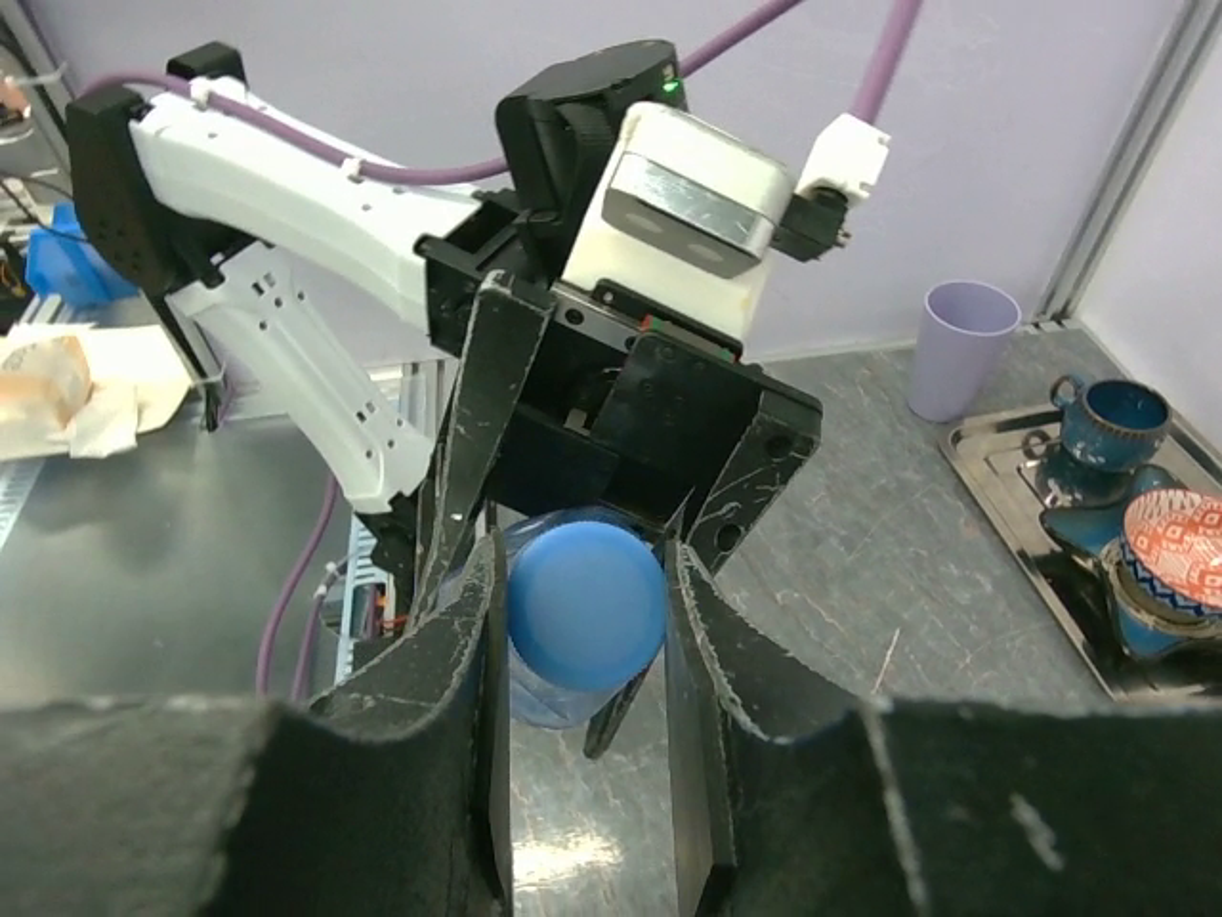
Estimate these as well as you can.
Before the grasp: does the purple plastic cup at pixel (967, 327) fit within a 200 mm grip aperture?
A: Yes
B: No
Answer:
A
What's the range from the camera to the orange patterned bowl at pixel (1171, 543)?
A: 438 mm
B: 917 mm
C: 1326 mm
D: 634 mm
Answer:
D
